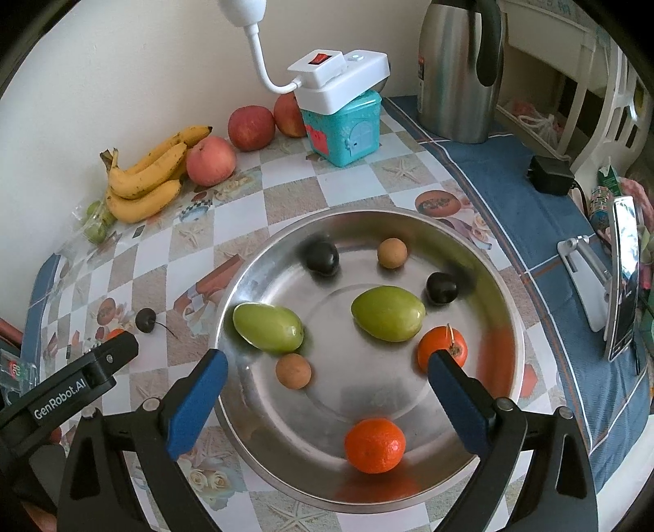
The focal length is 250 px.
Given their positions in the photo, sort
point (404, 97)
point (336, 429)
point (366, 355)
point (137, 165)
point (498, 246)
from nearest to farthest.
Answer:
point (336, 429) → point (366, 355) → point (498, 246) → point (137, 165) → point (404, 97)

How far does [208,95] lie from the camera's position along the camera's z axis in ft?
0.98

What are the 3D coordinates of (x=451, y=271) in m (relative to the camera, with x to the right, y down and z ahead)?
(0.106, -0.008, 0.193)

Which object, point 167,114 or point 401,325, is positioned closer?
point 401,325

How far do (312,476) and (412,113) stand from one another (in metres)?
0.49

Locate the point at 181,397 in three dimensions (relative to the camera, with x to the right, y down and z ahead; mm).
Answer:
(-50, 40, 70)

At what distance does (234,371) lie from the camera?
0.18 meters

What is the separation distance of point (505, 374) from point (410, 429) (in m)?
0.08

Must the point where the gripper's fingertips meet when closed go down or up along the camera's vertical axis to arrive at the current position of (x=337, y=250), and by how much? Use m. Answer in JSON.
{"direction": "up", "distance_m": 0.063}

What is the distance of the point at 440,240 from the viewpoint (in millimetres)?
193

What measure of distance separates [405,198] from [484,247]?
3.85 inches

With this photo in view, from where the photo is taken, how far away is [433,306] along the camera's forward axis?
0.634 feet

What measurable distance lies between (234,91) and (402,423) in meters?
0.49

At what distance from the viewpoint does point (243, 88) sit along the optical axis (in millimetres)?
311

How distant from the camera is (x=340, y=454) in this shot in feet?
0.50

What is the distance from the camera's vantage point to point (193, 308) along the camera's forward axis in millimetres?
227

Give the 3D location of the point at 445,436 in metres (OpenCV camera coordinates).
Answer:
(0.088, 0.114, 0.144)

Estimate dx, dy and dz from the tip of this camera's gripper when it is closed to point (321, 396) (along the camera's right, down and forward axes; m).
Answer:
(-0.005, 0.051, 0.047)

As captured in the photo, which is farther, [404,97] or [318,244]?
[404,97]

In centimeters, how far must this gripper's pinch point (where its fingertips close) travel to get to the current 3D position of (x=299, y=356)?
5.6

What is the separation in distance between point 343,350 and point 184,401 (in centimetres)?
13.8

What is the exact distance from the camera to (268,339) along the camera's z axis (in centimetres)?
17.4

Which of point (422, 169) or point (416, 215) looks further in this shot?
point (422, 169)

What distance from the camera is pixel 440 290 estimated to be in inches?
7.03

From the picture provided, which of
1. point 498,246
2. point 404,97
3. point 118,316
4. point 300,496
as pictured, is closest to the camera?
point 300,496

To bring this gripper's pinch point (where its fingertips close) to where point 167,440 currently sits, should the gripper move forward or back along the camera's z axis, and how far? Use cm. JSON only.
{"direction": "back", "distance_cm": 7.6}

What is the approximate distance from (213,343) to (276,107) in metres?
0.33
